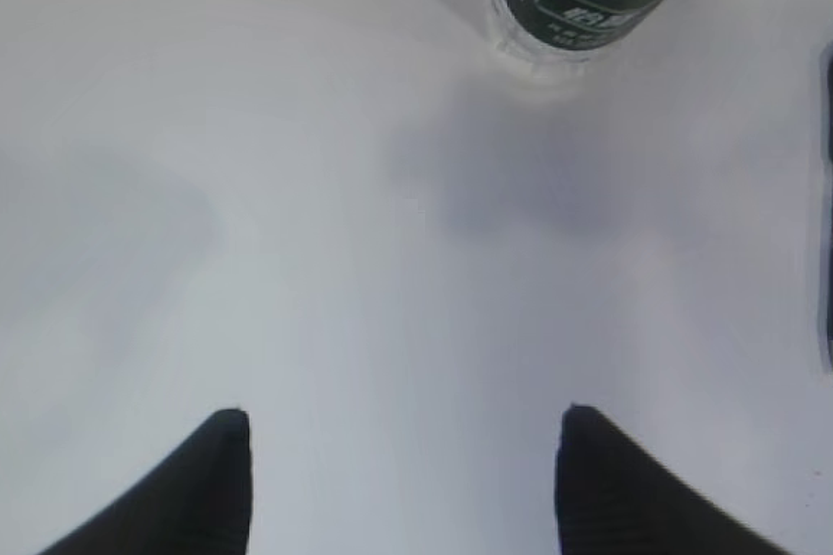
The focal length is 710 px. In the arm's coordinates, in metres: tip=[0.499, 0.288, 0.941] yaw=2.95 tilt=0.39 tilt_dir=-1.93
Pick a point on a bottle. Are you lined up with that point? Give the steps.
Bottle: pixel (565, 3)
Where the gripper would land: (369, 361)
Offset right in the image ≈ 0.057 m
Offset up in the image ≈ 0.117 m
Image right, in the arm's axes = (cos(yaw), sin(yaw)) = (cos(2.95), sin(2.95)) = (-0.982, 0.190)
Image up, in the arm's axes = (-sin(yaw), cos(yaw)) = (-0.190, -0.982)
Move = offset right × image right + offset up × image up = 0.057 × (-0.982, 0.190) + 0.117 × (-0.190, -0.982) = (-0.078, -0.104) m
Goal = tip + move = (0.499, 0.288) + (-0.078, -0.104) = (0.421, 0.184) m
Distance to move = √((-0.078)² + (-0.104)²) = 0.130 m
Lined up (within 0.02 m)? 0.130 ≥ 0.02, so no
